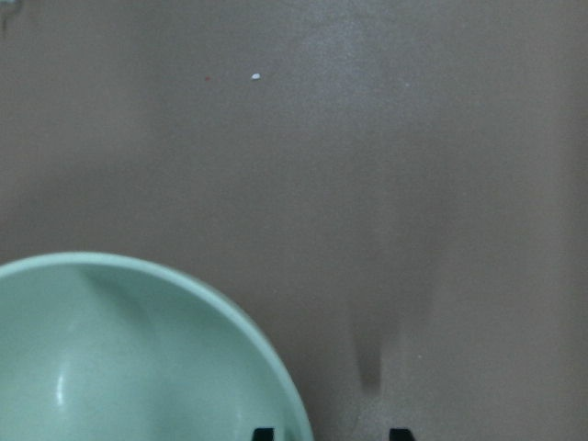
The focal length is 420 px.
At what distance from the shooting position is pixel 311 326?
0.178 m

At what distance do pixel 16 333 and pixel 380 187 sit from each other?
0.156m

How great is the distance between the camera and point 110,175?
0.177 m

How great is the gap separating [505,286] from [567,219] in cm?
3.8

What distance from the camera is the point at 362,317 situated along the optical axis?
0.178 metres

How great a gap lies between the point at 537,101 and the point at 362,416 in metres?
0.150

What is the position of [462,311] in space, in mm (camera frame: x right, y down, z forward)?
(70, 39, 177)

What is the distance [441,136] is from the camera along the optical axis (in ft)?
0.575

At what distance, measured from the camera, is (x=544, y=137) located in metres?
0.175

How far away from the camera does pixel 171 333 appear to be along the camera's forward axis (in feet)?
0.572

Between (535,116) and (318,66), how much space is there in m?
0.092

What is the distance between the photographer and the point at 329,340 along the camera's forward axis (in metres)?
0.178

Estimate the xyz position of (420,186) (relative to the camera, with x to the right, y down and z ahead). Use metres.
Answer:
(0.052, -0.013, 0.176)

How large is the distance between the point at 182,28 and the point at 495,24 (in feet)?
0.422

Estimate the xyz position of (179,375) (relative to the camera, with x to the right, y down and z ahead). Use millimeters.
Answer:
(-48, 64, 175)

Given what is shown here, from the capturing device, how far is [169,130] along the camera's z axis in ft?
0.579

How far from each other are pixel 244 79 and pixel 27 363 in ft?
0.477

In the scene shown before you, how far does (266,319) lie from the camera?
0.178m
